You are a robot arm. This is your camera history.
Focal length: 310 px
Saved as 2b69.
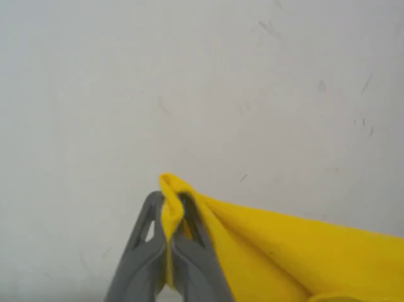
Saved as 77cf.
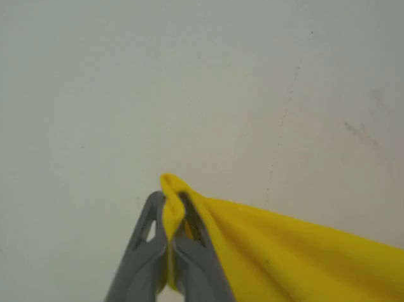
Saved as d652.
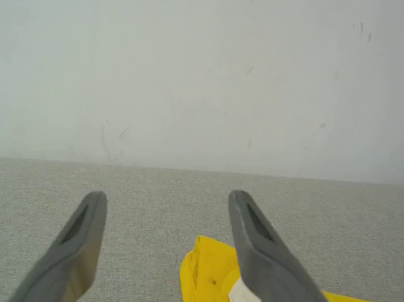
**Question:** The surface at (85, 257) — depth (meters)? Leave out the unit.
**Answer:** 0.076

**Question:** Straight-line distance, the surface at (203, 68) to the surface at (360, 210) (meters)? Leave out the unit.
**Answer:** 0.312

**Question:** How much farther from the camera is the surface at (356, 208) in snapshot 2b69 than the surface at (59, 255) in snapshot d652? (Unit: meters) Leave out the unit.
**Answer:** 0.438

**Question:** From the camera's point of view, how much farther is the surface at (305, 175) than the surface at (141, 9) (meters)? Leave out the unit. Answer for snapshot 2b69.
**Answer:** 0.129

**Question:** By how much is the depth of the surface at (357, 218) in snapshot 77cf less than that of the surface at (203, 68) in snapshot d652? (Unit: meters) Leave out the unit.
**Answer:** 0.281

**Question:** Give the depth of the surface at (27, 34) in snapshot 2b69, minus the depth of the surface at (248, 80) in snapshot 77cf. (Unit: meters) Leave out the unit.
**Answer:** 0.069

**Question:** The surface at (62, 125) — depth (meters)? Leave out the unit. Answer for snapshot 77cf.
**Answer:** 0.259

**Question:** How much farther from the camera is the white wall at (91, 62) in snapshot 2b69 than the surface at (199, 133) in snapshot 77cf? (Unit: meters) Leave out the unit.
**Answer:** 0.083

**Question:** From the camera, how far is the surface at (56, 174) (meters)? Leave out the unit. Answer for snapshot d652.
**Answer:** 0.384

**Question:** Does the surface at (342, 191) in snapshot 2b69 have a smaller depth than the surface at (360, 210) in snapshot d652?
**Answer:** nope

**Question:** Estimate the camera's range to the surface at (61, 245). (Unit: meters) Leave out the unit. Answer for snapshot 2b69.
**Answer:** 0.432

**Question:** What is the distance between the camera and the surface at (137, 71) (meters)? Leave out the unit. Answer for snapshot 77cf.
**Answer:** 0.250

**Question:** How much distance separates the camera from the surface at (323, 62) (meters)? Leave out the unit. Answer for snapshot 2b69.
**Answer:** 0.391

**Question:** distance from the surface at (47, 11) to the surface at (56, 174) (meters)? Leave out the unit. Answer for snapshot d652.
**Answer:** 0.252

